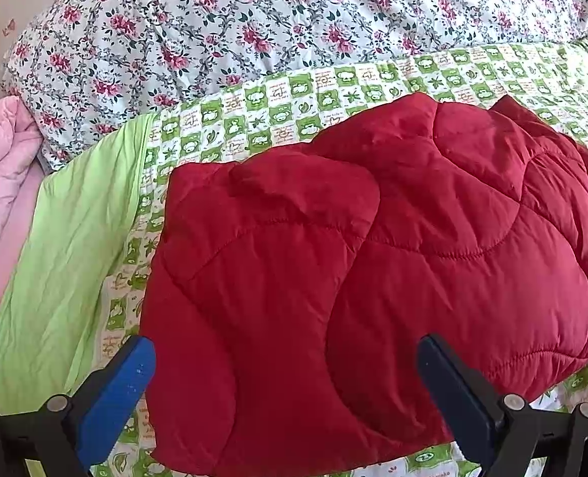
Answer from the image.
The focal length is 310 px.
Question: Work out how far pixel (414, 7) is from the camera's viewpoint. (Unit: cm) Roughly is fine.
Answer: It's 41 centimetres away.

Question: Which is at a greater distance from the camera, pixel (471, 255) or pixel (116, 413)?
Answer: Pixel (471, 255) sits farther back.

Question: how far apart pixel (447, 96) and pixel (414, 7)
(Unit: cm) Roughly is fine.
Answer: It comes to 18 centimetres.

